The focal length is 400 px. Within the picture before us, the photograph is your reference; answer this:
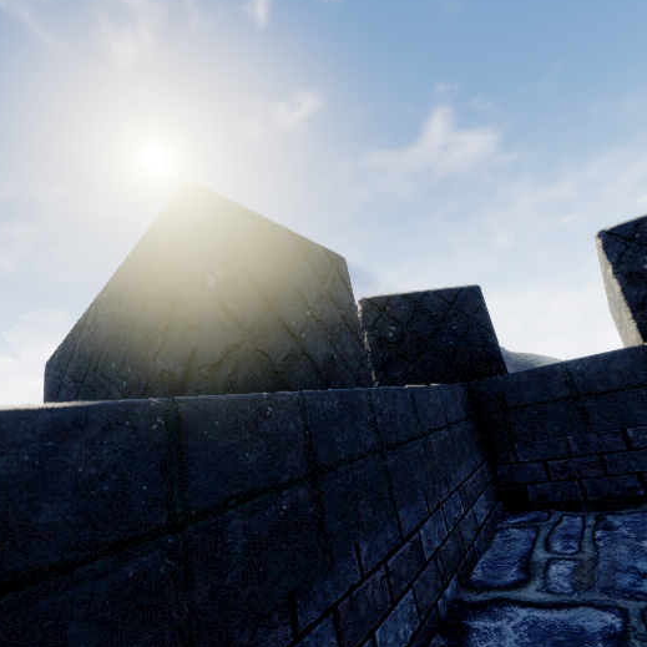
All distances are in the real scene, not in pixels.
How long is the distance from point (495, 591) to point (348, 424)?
47.2 inches

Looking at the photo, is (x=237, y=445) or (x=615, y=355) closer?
(x=237, y=445)

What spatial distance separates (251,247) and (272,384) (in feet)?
2.14

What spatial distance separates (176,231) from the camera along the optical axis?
166cm

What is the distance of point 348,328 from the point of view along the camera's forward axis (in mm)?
2484

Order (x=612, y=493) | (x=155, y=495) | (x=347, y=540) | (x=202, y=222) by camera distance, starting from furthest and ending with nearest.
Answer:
(x=612, y=493) > (x=202, y=222) > (x=347, y=540) > (x=155, y=495)

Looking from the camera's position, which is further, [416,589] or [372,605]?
[416,589]

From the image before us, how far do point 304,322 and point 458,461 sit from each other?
55.6 inches

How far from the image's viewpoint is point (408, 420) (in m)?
2.12

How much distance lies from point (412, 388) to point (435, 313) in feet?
5.87

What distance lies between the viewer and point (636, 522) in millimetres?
2456

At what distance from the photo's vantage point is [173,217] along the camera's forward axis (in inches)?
66.1

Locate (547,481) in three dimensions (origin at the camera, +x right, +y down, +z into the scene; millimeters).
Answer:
(1696, 1190, 3070)

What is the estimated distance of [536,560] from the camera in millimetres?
2226

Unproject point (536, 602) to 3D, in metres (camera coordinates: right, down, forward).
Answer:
(0.93, 1.21, 1.80)

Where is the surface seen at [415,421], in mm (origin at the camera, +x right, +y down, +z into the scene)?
(503, 533, 2204)

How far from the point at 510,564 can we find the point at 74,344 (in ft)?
8.43

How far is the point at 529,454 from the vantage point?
3153 millimetres

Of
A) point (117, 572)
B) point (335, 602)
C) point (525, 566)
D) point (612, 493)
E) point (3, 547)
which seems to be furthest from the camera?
point (612, 493)

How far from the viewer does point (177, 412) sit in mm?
975

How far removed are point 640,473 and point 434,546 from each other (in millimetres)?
1840

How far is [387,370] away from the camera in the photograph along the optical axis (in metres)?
3.66

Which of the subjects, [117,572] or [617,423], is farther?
[617,423]
